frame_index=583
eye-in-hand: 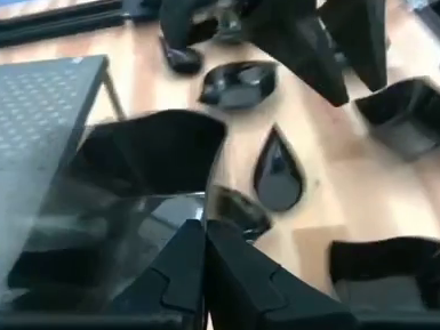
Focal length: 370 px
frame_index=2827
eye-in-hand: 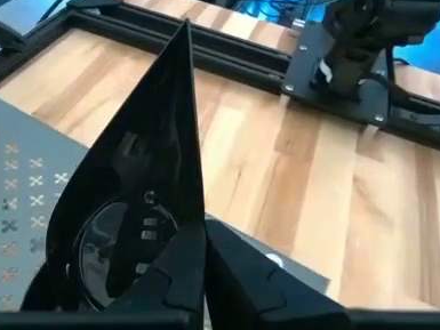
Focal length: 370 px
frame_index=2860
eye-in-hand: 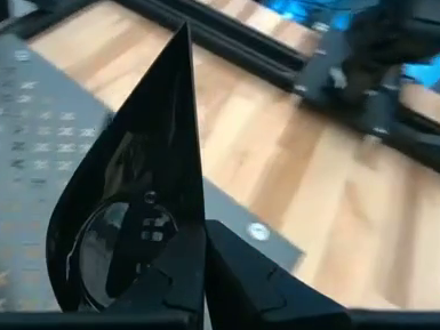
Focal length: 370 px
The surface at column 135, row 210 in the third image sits 113 millimetres from the camera.
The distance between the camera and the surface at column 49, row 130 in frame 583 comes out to 261 millimetres.
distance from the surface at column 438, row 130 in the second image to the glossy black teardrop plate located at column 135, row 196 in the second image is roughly 443 millimetres
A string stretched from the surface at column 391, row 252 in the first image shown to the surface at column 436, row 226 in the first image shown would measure 68 millimetres.
